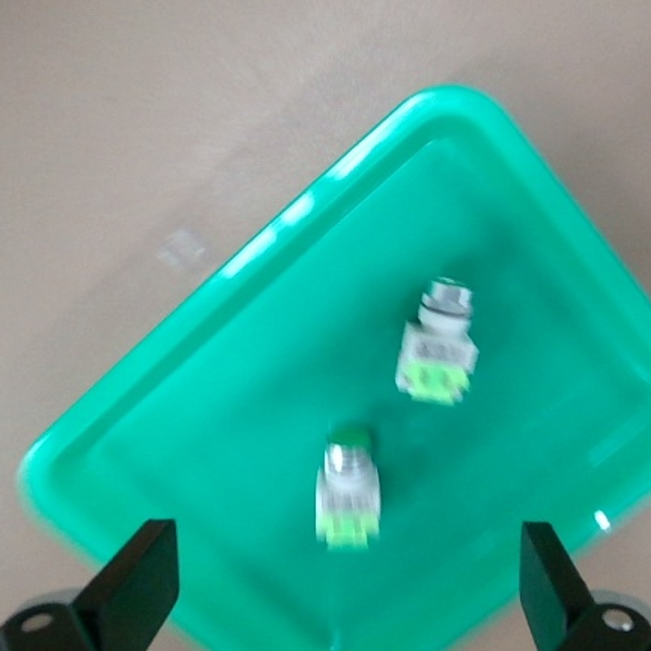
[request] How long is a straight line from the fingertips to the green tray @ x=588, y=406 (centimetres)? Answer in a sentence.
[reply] Measured at the fingertips, my distance to the green tray @ x=588, y=406 is 24.7 centimetres.
